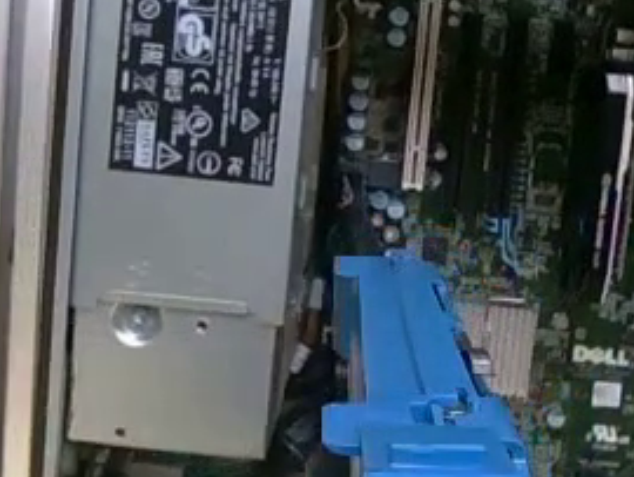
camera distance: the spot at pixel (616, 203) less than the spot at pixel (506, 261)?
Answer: Yes.
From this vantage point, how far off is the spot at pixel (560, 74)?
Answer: 42.1 centimetres.
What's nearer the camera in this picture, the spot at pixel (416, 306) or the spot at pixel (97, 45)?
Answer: The spot at pixel (416, 306).
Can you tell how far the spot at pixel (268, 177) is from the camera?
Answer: 28.5 centimetres.
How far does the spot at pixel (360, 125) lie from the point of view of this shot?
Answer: 42.3 centimetres.
